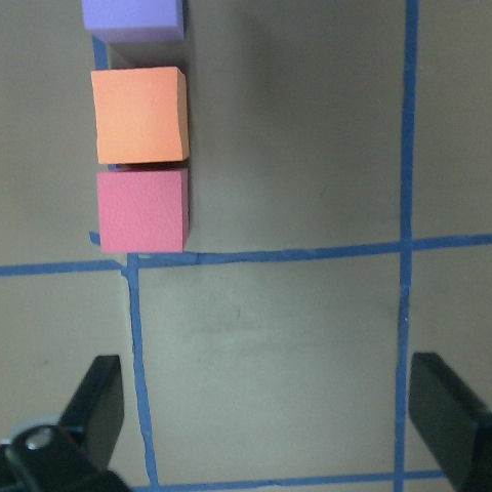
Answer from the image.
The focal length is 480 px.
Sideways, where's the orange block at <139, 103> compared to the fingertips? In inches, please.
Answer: Left 3.0 in
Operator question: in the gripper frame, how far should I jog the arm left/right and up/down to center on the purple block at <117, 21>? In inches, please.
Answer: Left 3.5 in, up 5.8 in
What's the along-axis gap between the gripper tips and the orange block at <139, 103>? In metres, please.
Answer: About 0.184 m
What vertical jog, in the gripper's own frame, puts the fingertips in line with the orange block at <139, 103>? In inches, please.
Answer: Up 3.8 in
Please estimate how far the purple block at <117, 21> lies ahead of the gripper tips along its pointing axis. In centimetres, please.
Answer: About 18.0 cm
